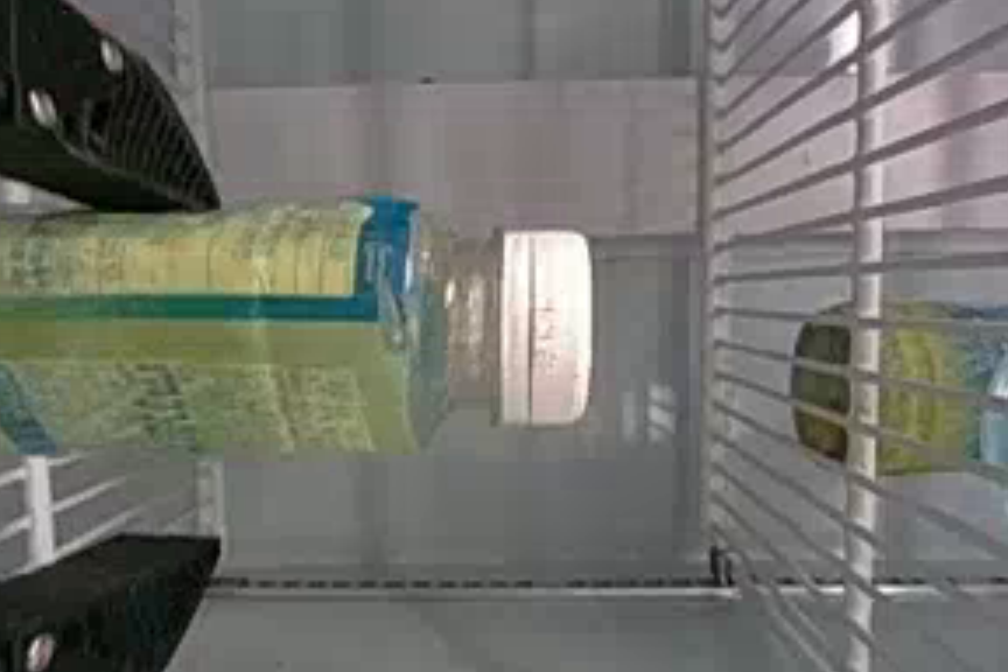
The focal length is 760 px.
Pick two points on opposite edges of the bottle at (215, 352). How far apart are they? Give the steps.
Real size ≈ 4.8 cm
Opposite edges: (211, 216), (218, 454)
Apparent size = √((218 − 211)² + (454 − 216)²) = 238 px
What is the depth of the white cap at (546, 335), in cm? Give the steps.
Real size ≈ 3.9 cm
Opposite edges: (546, 232), (546, 425)
Apparent size = 425 − 232 = 193 px
Depth = focal length × real size / apparent size = 760 × 3.9 / 193 = 15.4 cm
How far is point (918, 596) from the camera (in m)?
0.394
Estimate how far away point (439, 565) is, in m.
0.441
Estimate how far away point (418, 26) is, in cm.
41.9
